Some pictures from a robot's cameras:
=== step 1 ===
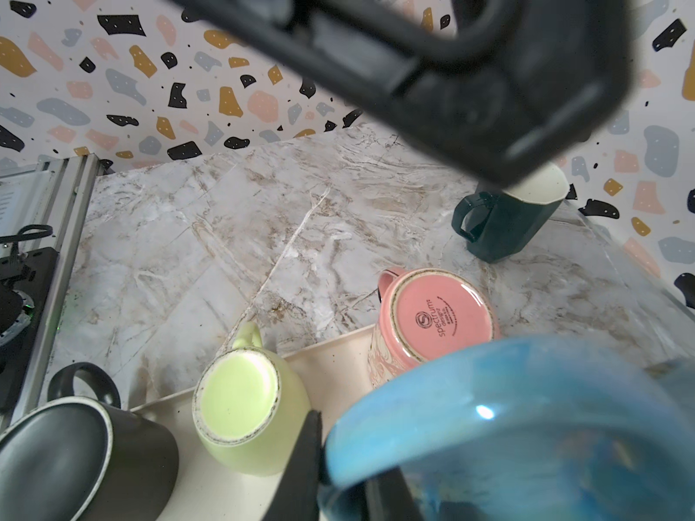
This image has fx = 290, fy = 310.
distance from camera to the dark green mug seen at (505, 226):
12.9in
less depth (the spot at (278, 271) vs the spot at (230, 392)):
the spot at (230, 392)
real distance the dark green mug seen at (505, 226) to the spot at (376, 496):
12.8in
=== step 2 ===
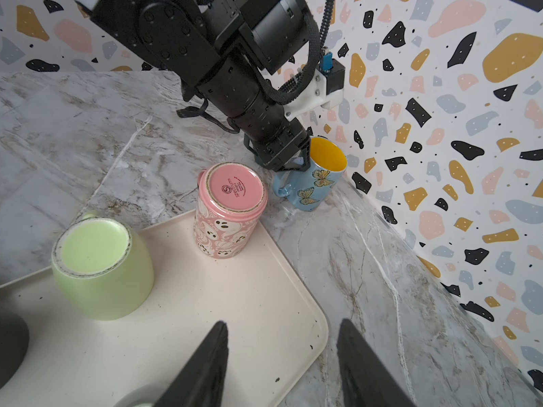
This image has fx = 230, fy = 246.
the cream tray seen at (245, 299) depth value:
13.1in
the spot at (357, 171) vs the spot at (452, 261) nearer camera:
the spot at (452, 261)
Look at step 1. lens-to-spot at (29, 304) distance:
12.8in
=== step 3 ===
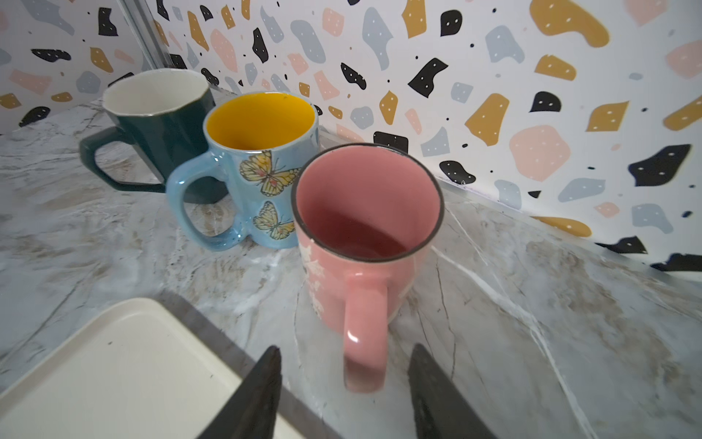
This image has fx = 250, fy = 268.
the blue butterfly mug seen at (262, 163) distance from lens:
6.7in
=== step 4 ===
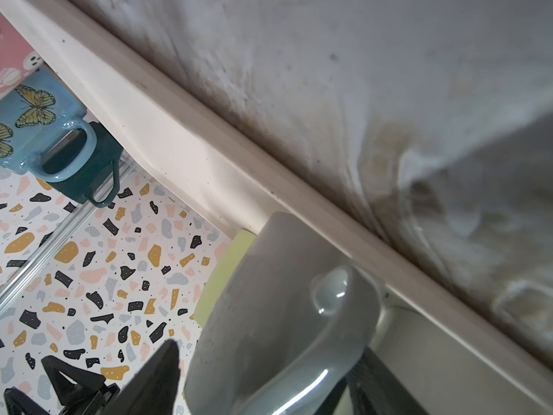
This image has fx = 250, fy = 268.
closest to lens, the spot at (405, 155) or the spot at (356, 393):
the spot at (405, 155)
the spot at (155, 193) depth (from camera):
31.4in
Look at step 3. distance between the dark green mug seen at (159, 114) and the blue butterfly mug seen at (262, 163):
4.0in
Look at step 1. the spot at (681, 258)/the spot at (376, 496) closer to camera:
the spot at (376, 496)
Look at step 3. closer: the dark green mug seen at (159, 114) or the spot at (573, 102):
the dark green mug seen at (159, 114)
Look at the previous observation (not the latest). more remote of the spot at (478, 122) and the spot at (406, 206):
the spot at (478, 122)
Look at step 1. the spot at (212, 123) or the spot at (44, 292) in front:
the spot at (44, 292)
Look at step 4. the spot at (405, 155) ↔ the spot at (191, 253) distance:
31.0in
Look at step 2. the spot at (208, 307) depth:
12.3in
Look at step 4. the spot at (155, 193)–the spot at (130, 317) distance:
14.0in
